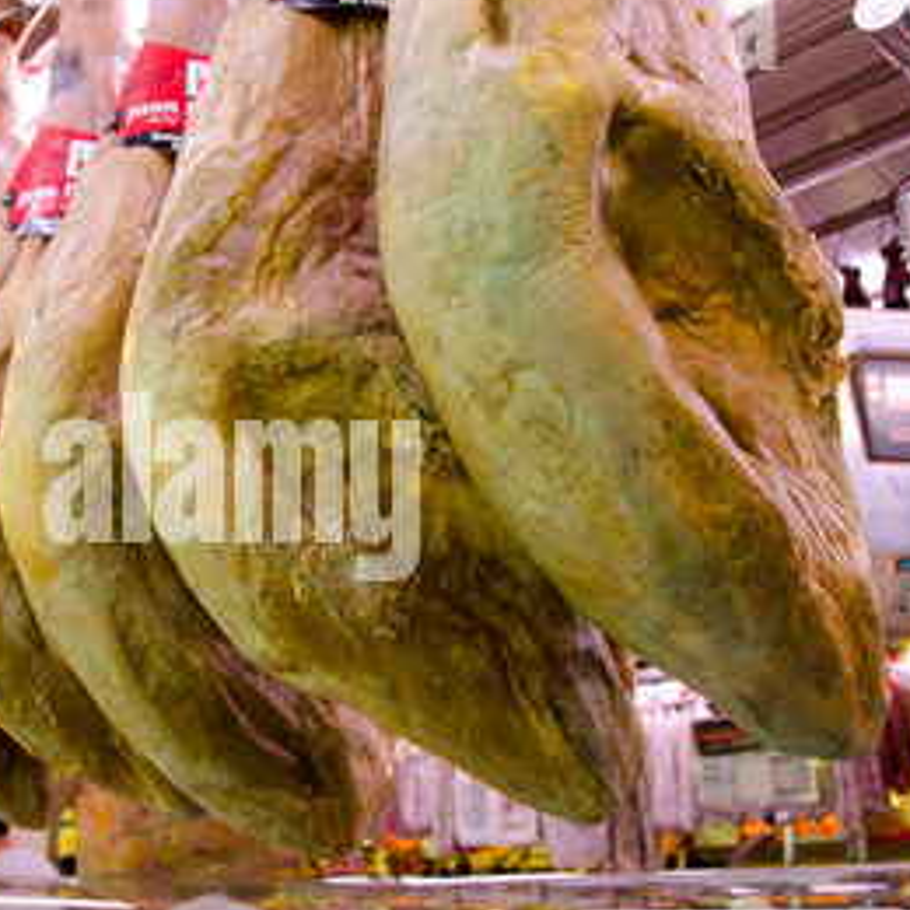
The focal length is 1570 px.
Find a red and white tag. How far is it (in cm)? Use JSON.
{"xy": [47, 180], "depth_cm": 121.7}
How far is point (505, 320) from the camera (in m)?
0.786
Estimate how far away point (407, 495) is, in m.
0.873
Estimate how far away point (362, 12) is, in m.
0.984
